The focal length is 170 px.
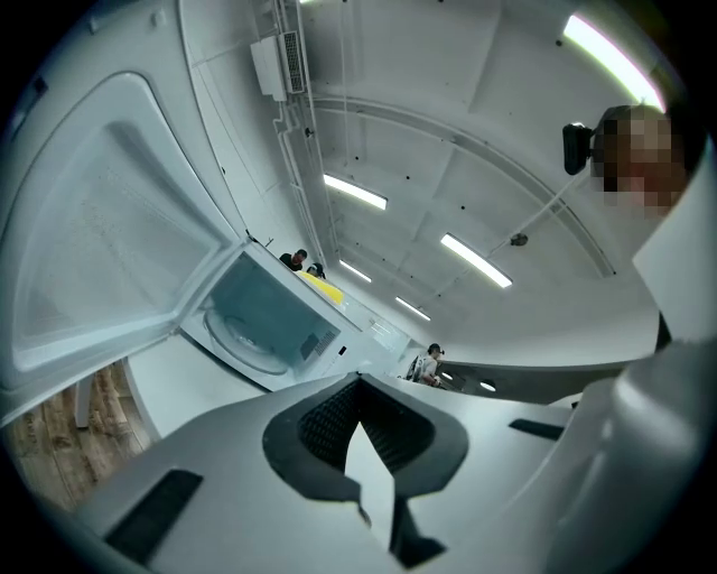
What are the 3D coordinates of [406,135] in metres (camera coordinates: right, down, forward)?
(0.686, -2.240, 1.926)

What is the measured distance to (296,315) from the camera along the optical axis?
574 mm

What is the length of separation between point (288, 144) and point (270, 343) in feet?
10.799

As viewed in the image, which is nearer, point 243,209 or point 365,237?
point 243,209

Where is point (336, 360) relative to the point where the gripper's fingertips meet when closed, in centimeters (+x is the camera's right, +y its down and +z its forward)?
(-6.2, 11.9, 27.2)

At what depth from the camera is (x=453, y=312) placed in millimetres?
4542

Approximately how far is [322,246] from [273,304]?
15.913ft

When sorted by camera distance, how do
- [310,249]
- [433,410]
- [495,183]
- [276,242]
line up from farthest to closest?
[310,249]
[276,242]
[495,183]
[433,410]

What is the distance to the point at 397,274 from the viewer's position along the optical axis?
494.5 cm

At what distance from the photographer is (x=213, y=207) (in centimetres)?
14.2

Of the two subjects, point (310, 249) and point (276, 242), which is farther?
point (310, 249)

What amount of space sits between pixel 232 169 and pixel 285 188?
1.303 metres

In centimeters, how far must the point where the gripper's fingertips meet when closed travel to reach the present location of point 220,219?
23.6

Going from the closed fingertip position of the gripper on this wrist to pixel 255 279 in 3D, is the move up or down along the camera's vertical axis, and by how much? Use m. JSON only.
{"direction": "up", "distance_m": 0.081}

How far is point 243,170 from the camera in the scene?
2.164 meters

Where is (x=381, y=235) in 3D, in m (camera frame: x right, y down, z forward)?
(0.552, -1.290, 4.067)

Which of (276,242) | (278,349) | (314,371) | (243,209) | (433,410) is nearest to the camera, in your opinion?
(433,410)

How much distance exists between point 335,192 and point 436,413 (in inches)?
163.30

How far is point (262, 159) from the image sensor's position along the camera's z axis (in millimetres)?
2330

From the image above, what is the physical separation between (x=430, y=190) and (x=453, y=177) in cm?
44.4

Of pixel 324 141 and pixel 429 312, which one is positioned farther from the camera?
pixel 429 312

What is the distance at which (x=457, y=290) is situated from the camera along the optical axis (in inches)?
149.73

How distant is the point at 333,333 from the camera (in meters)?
0.414

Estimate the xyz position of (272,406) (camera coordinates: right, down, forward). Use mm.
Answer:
(-39, 53, 62)

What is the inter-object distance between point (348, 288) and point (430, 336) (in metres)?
3.208

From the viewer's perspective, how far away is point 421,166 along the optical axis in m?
2.235

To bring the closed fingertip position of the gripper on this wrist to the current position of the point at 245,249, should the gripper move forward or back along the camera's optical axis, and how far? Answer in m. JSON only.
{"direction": "forward", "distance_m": 0.183}
